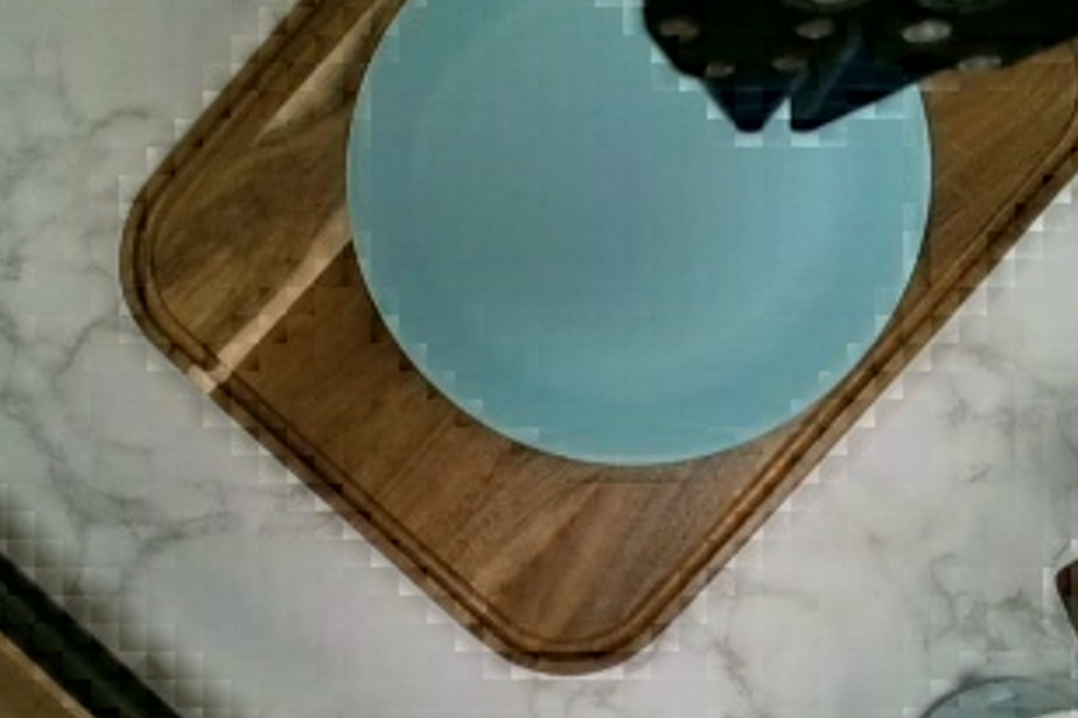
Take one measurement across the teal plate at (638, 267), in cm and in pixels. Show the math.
Physical span ≈ 24.5 cm
Edge pixels: (351, 142), (884, 324)
Span in the image = √((884 - 351)² + (324 - 142)²) = 563 px
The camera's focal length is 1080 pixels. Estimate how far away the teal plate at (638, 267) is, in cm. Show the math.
Distance = focal length · physical span / span in the image = 1080 · 24.5 / 563 = 47.0 cm
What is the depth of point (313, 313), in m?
0.501
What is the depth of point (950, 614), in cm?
48.7
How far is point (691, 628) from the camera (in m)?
0.493
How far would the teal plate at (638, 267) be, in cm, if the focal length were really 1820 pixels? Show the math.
Distance = focal length · physical span / span in the image = 1820 · 24.5 / 563 = 79.2 cm
